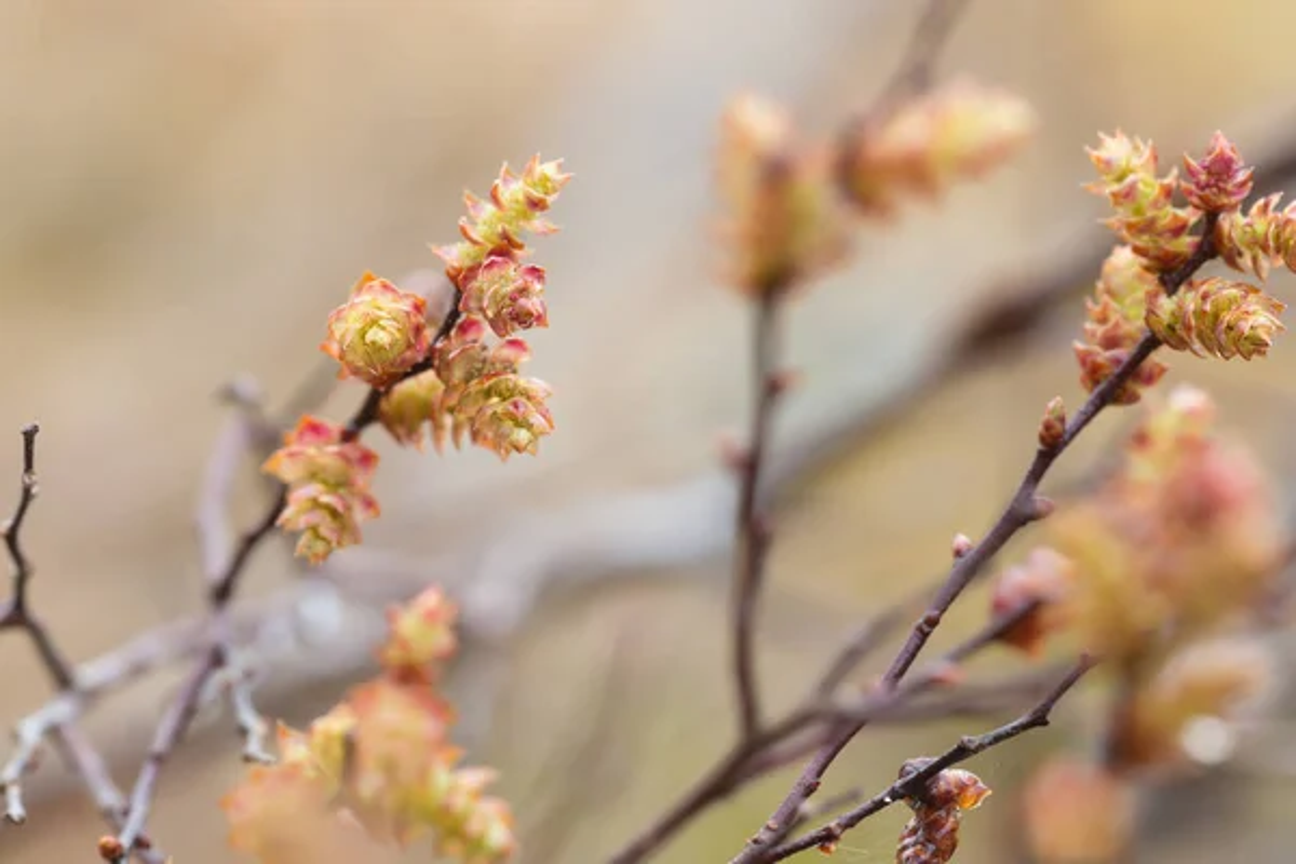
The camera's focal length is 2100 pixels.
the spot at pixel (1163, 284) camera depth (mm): 107
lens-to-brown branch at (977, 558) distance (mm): 106
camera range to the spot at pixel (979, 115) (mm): 169
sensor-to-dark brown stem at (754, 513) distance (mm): 150
